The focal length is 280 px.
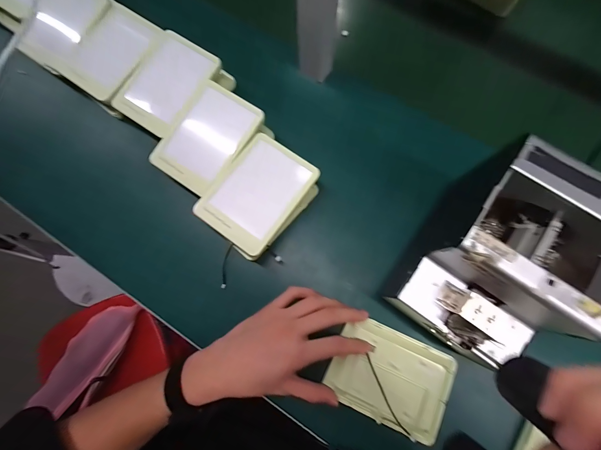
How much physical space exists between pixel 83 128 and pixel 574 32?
0.992 m

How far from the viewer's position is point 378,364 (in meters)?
0.322

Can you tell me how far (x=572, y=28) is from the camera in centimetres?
52.4

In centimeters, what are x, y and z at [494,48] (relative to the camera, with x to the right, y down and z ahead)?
(34.1, -31.1, 48.1)

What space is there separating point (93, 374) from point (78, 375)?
0.026 metres

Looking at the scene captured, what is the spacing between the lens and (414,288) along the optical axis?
0.279m

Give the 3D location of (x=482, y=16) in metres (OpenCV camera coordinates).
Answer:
(0.316, -0.362, 0.474)

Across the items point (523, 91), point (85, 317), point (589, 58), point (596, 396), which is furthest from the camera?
point (85, 317)

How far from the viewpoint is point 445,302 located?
270 mm

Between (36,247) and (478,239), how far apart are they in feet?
3.555

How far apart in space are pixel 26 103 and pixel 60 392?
0.531m

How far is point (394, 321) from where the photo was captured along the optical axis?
349 millimetres

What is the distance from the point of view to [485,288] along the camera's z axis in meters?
0.273

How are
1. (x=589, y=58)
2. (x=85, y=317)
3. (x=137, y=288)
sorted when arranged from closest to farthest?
(x=137, y=288) < (x=589, y=58) < (x=85, y=317)

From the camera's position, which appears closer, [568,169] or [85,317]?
[568,169]

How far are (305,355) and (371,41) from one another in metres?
0.492

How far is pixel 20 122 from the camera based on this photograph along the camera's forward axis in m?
0.433

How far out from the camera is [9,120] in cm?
40.8

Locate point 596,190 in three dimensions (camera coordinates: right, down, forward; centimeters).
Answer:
(24.1, -2.8, 22.4)

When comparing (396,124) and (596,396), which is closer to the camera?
(596,396)

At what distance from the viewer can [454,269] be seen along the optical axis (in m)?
0.281

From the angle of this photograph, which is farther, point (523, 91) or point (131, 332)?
point (131, 332)

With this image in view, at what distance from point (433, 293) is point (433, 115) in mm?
352
